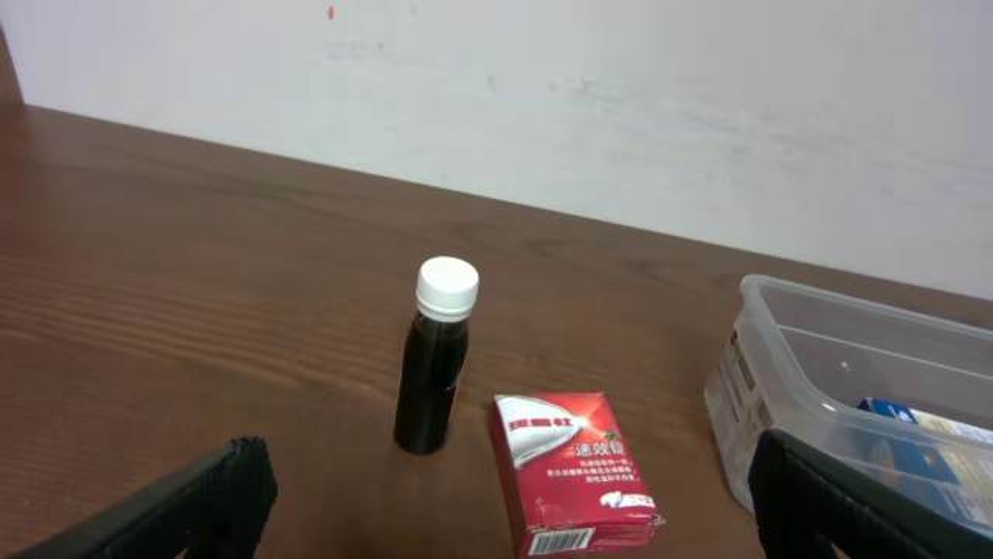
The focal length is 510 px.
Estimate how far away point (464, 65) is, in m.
0.52
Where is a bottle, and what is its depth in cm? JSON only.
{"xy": [436, 348], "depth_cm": 25.0}
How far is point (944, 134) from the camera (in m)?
0.54
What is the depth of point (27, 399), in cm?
26.8
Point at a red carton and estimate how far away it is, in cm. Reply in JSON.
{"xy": [581, 505], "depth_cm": 24.4}
